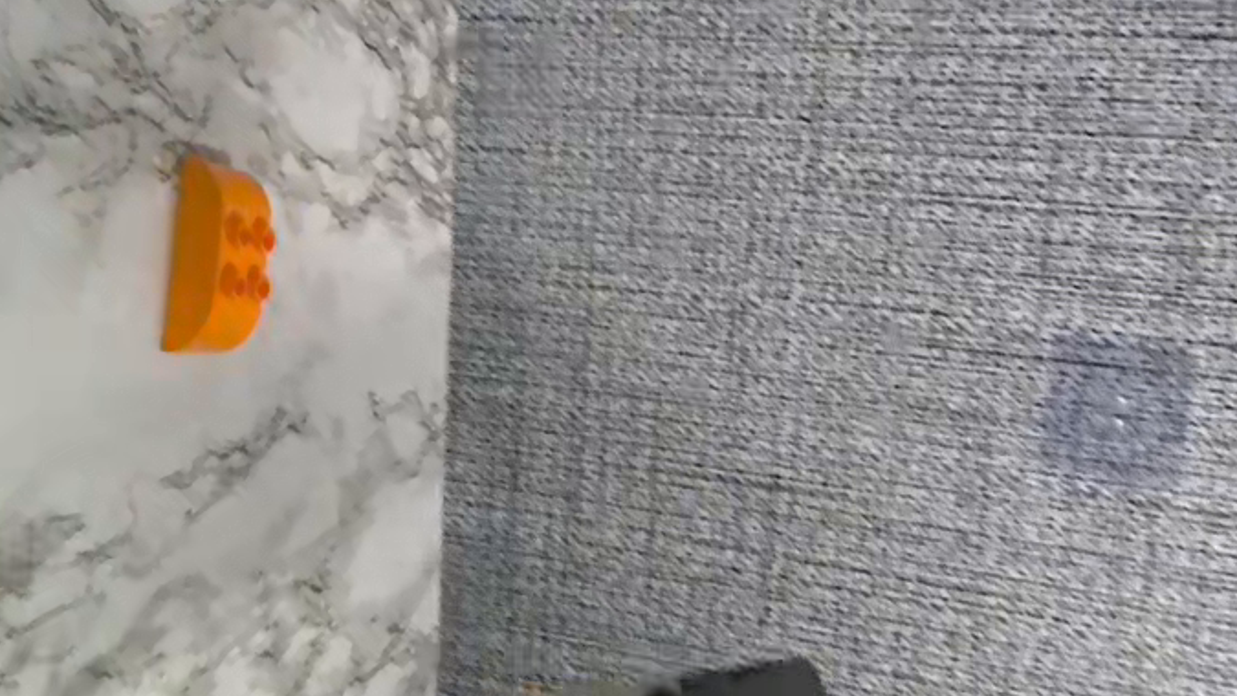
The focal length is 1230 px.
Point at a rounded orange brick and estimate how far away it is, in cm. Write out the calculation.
Location: (217, 261)
Edge pixels: (213, 354), (229, 167)
Apparent size = sqrt((229 - 213)**2 + (354 - 167)**2) = 188 px
Real size ~ 6.0 cm
Depth = focal length * real size / apparent size = 1230 * 6.0 / 188 = 39.3 cm
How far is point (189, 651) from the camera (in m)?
0.44
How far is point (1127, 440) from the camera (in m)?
0.59
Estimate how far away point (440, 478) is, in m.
0.66
